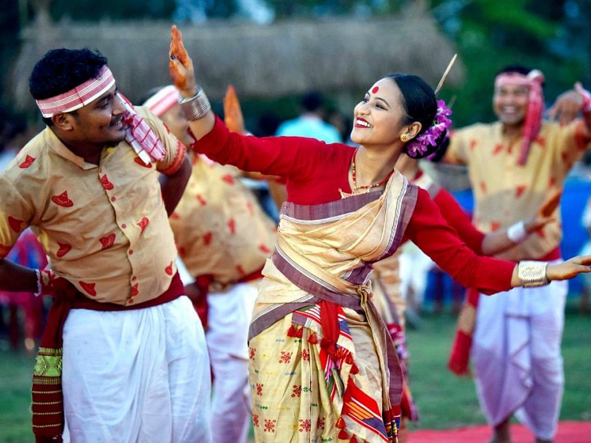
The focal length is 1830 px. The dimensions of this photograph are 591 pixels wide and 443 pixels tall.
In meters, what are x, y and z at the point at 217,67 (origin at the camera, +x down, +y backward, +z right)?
(-2.66, -31.68, -1.36)

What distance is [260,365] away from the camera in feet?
24.7

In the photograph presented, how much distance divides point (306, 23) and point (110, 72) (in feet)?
81.3

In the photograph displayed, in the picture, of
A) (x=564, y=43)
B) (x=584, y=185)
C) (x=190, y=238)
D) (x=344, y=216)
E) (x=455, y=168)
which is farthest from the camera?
(x=564, y=43)

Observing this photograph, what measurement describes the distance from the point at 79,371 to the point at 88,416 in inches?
7.5

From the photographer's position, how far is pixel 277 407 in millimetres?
7390

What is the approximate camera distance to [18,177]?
7205 mm

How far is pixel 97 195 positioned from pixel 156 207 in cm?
55

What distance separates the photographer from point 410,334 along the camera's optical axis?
2119cm

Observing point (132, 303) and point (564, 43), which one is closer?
point (132, 303)

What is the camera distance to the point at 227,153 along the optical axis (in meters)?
7.17

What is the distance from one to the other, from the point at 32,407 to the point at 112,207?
3.18 feet

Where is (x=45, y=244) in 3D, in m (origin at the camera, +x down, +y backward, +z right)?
(0.10, -7.75, -1.06)

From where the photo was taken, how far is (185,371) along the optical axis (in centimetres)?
814

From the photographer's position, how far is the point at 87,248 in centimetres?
763

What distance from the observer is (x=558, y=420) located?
13887mm

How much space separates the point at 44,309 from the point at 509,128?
9196mm

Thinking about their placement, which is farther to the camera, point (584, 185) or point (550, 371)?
point (584, 185)

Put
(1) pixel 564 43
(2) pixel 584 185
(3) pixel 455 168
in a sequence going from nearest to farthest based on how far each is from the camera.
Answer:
(3) pixel 455 168
(2) pixel 584 185
(1) pixel 564 43

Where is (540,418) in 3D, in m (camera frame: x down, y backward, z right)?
(1.30, -12.11, 1.61)

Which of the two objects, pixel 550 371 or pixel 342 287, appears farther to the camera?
pixel 550 371

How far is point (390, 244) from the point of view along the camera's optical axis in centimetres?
757

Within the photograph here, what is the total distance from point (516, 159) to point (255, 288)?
213 centimetres
